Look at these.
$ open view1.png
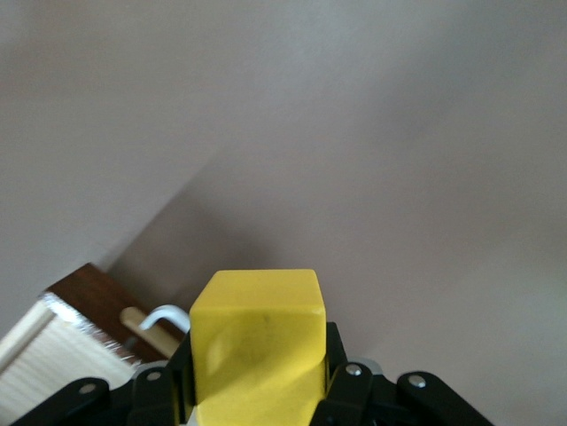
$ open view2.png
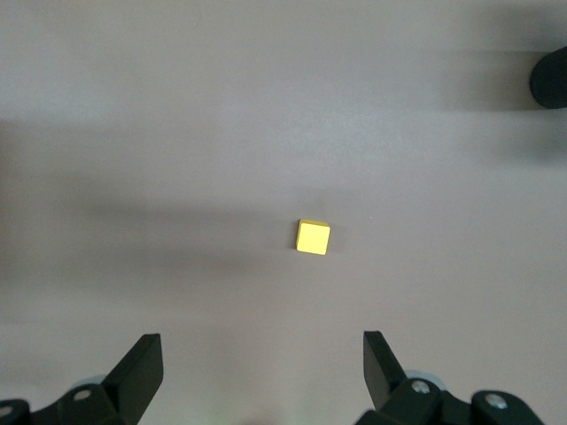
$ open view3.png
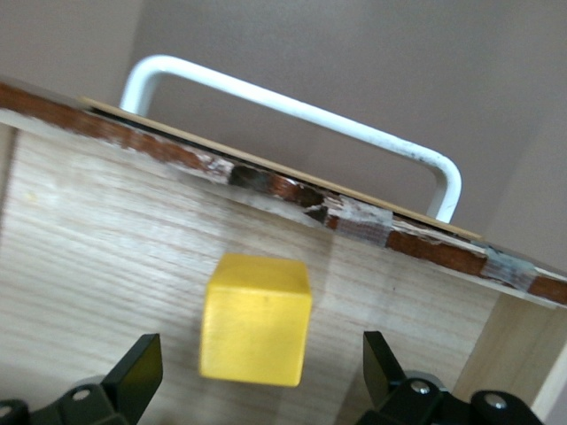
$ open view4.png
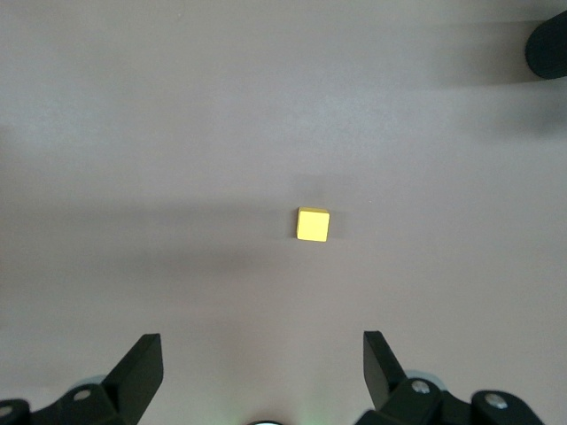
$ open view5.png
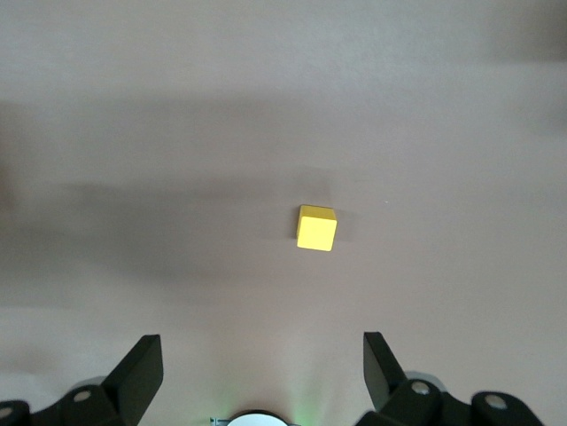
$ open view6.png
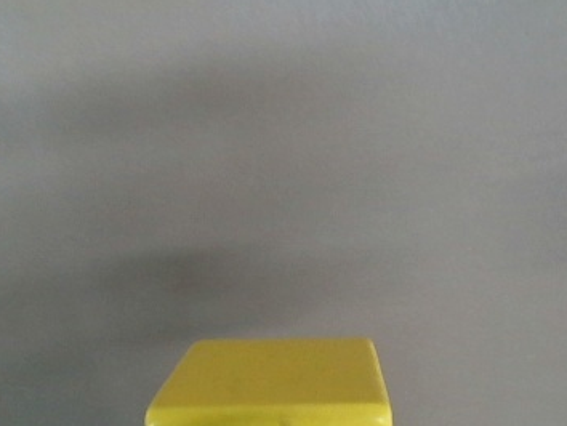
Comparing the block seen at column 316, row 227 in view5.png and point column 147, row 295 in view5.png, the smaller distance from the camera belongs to the block seen at column 316, row 227 in view5.png.
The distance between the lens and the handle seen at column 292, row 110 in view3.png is 15.6 cm.
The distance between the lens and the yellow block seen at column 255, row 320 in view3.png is 15.5 cm.
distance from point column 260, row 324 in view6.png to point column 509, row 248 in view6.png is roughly 13.8 cm
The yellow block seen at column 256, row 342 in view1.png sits 12.0 cm from the camera.
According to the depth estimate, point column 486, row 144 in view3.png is 30.1 cm from the camera.
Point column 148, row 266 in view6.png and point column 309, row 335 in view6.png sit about 9.4 cm from each other.
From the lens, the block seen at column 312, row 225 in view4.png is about 58.2 cm away.
